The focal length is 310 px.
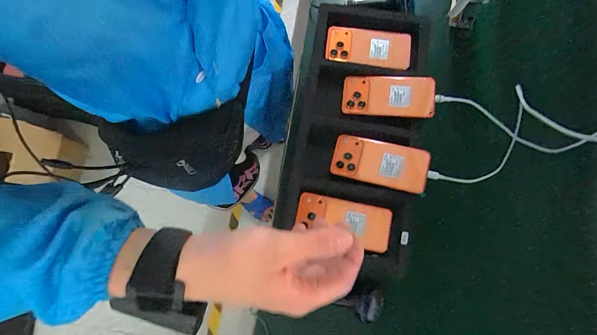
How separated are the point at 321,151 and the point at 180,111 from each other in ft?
0.843

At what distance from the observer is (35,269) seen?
0.579ft

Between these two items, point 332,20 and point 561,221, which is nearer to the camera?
point 561,221

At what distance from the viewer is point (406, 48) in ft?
1.970

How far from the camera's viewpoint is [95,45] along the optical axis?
11.06 inches

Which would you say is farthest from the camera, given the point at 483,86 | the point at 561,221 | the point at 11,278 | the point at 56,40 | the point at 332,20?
the point at 483,86

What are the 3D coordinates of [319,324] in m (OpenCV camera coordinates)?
(0.045, 0.340, 0.667)

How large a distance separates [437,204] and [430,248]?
74 millimetres

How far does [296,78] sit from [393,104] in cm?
25.2

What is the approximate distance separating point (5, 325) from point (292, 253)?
5.642 ft

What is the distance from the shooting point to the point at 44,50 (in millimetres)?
255

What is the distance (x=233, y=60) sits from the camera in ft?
1.406

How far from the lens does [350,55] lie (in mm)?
600

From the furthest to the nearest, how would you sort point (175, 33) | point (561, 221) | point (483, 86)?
point (483, 86), point (561, 221), point (175, 33)

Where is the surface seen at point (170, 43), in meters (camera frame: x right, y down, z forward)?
(-0.135, -0.132, 0.326)

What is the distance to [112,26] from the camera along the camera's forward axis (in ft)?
0.915

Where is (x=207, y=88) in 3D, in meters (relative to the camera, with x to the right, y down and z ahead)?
(-0.125, -0.108, 0.423)

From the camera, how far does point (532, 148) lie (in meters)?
0.520

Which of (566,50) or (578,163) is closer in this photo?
(578,163)

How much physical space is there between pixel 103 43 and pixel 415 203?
0.490 meters

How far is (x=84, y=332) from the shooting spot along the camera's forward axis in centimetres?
139.3

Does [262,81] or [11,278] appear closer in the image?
[11,278]

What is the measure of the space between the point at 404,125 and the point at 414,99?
0.165 feet
